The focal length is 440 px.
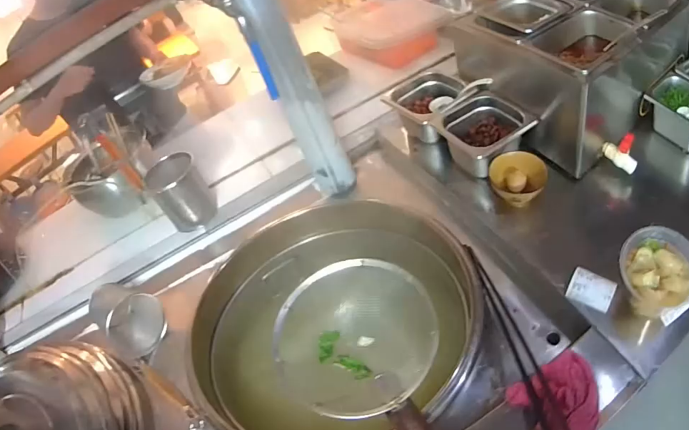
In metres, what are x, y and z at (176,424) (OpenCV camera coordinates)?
(-0.279, 0.372, 0.663)

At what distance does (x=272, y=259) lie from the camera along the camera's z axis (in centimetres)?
87.7

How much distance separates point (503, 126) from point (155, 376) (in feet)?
2.855

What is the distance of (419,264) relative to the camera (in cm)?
78.3

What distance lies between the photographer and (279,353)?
0.667 metres

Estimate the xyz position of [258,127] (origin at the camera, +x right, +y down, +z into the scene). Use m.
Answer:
(-0.294, -0.305, 1.482)

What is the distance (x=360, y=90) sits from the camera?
1.206m

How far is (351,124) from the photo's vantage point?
1.137 m

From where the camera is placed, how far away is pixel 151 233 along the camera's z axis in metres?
1.070

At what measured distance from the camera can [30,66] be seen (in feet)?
2.165

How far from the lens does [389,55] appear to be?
3.964 feet

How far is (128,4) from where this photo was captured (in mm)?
700

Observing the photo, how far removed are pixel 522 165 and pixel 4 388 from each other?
1.148 metres

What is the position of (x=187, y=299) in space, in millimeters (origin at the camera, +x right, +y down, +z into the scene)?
(-335, 185, 896)
